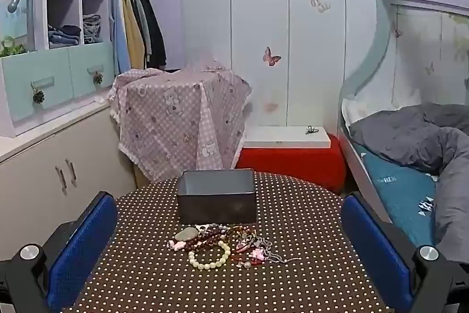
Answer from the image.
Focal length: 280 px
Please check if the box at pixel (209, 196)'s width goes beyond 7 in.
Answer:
no
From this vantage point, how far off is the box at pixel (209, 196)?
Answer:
roughly 18.5 in
